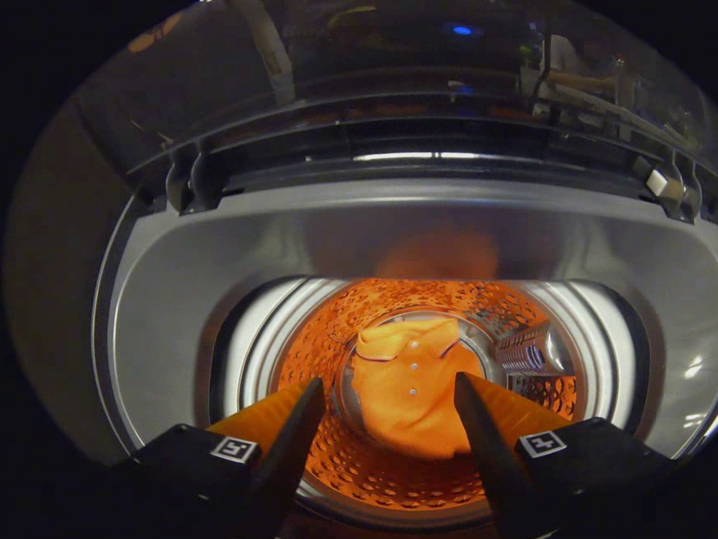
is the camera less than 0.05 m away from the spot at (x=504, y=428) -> Nope.
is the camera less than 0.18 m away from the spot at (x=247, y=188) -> Yep.
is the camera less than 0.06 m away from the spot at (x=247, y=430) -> Nope.
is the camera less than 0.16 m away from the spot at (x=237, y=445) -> Yep.
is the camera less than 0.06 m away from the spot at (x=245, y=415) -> Nope.
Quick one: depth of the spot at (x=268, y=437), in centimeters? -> 8.1 cm or so.
